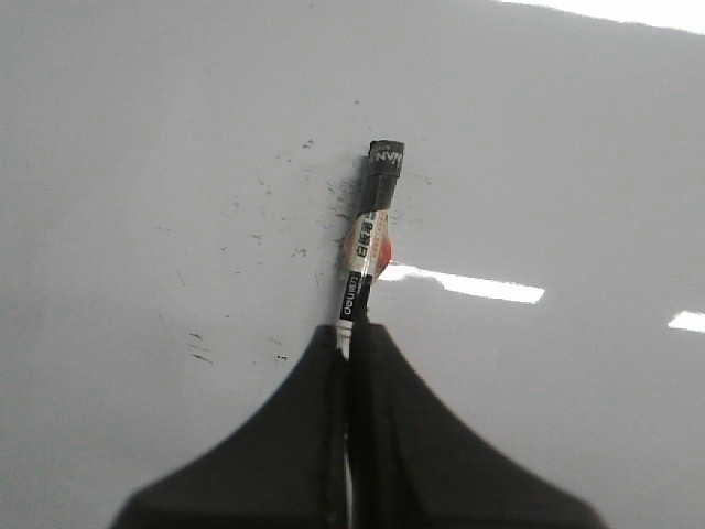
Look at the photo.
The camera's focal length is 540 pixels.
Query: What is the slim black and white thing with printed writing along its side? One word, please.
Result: Marker
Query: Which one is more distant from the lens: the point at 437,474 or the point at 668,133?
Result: The point at 668,133
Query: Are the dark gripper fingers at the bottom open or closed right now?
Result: The gripper fingers look closed.
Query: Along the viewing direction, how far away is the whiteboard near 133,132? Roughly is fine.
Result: 34 cm
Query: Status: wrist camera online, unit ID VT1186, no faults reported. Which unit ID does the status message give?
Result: Unit ID VT1186
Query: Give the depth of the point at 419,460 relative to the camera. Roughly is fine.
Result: 7 cm
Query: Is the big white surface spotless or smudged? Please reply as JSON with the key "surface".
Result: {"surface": "smudged"}
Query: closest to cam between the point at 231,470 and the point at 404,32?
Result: The point at 231,470
